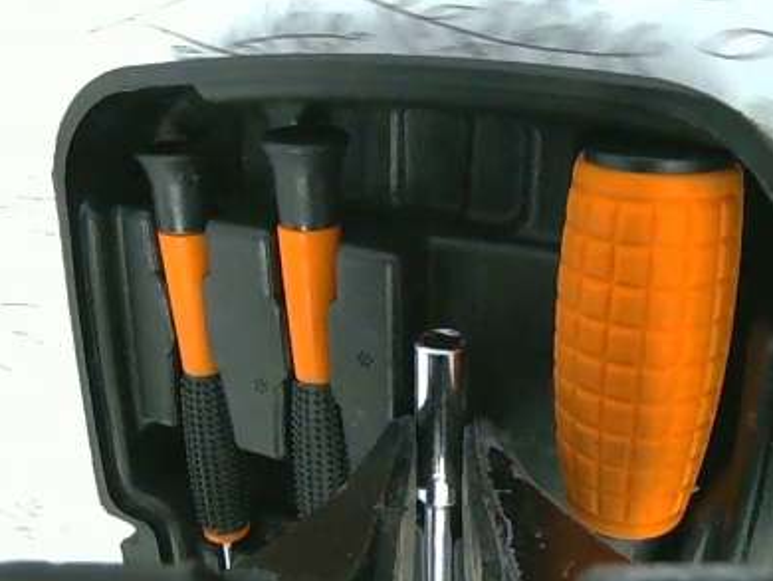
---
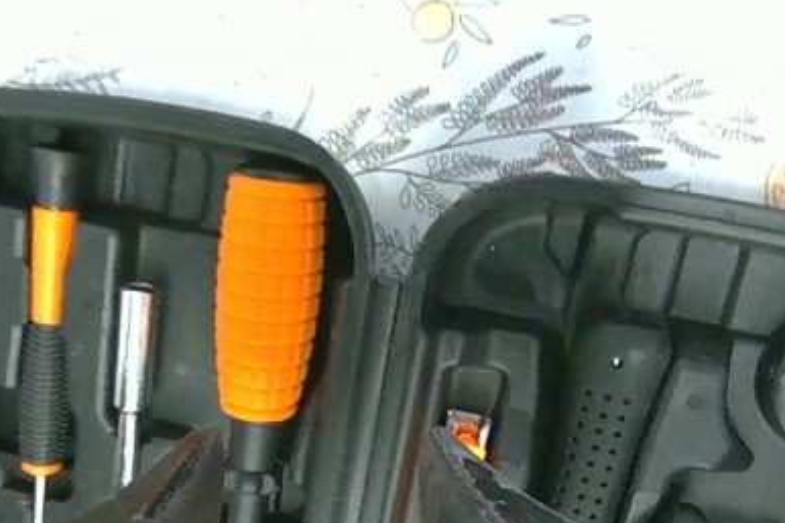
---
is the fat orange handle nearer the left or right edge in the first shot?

Right.

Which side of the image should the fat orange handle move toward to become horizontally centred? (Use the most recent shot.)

Right.

